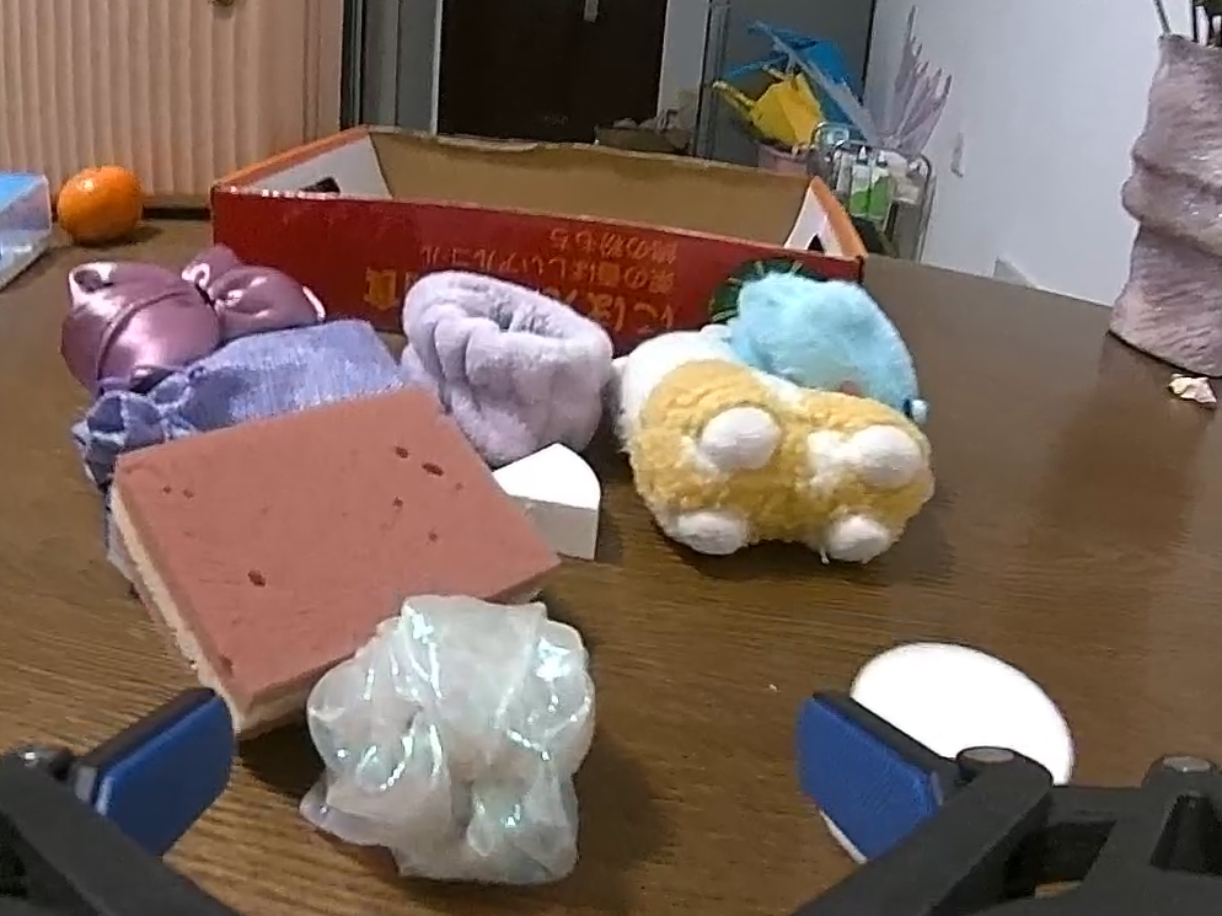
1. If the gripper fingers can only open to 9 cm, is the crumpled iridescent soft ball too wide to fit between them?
Nope
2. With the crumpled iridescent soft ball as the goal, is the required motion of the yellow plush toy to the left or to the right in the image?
Left
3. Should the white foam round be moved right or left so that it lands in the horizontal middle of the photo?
Left
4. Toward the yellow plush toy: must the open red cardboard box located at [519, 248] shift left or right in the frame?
Right
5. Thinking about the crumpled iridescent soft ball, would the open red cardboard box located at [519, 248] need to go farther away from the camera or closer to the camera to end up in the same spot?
Closer
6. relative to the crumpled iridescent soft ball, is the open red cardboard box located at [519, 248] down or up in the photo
Up
